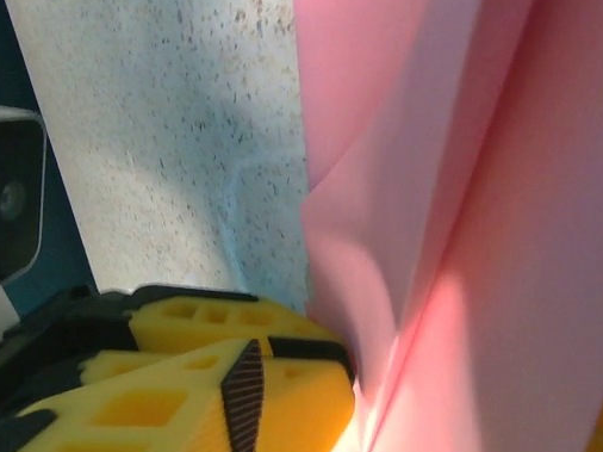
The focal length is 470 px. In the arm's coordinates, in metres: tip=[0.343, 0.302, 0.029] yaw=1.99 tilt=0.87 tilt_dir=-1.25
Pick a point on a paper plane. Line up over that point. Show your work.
Paper plane: pixel (563, 136)
Going straight down, the gripper lands at: (397, 336)
Gap right in the picture: about 0.028 m
Gap up in the picture: about 0.050 m
Picture right, in the arm's axes = (cos(yaw), sin(yaw)) = (cos(1.99), sin(1.99)) = (-0.407, 0.913)
Picture up, in the arm's axes = (-sin(yaw), cos(yaw)) = (-0.913, -0.407)
Move = gap right * picture right + gap up * picture up = 0.028 * (-0.407, 0.913) + 0.050 * (-0.913, -0.407) = (-0.057, 0.005) m
Target = tip + move = (0.343, 0.302) + (-0.057, 0.005) = (0.286, 0.307) m
Distance to move = sqrt((-0.057)^2 + 0.005^2) = 0.057 m
Already lined up (within 0.02 m)? 0.057 >= 0.02, so no
